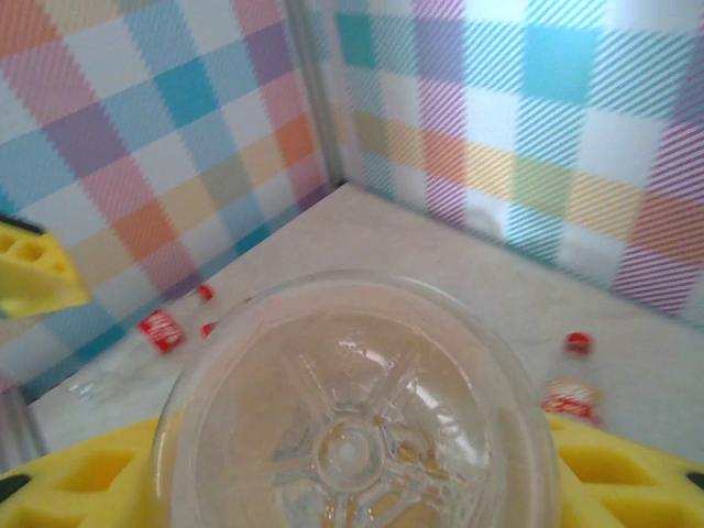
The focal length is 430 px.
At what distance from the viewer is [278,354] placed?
0.076m

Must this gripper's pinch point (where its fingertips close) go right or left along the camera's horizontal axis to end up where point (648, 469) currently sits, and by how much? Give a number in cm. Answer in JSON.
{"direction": "right", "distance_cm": 4.3}

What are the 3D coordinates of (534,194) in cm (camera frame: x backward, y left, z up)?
(-64.7, -28.2, 10.7)

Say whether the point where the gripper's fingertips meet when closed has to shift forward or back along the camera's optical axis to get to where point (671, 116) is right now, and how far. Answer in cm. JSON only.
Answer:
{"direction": "forward", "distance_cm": 36.6}

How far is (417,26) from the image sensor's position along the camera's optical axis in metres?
0.626

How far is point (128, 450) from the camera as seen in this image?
71 mm

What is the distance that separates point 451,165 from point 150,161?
0.507 meters

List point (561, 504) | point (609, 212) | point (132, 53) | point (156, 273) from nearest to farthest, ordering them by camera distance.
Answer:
point (561, 504) < point (609, 212) < point (132, 53) < point (156, 273)

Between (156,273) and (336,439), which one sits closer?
(336,439)

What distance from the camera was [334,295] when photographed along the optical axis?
0.261 ft

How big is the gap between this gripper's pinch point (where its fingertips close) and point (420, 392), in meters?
0.027

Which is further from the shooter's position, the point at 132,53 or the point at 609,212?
the point at 132,53

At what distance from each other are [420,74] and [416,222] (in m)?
0.264

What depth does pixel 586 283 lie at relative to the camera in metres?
0.664

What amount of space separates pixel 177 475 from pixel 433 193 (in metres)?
0.788

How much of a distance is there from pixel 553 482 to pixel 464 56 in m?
0.640

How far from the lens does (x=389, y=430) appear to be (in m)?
0.071

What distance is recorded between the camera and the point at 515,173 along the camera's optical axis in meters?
0.650

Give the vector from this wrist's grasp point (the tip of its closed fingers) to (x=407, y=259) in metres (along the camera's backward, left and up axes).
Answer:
(-0.661, -0.104, 0.046)

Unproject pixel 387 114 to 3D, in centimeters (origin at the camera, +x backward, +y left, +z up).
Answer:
(-78.2, -7.4, 27.3)

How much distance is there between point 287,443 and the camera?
7.0 centimetres

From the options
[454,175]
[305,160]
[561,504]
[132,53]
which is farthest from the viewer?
[305,160]

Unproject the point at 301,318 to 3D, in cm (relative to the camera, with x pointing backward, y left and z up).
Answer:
(-7.8, 0.8, -1.0)

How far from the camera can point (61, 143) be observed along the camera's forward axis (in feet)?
2.030

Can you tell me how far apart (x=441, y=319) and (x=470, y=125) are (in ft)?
2.134

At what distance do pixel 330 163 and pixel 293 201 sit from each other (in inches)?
4.82
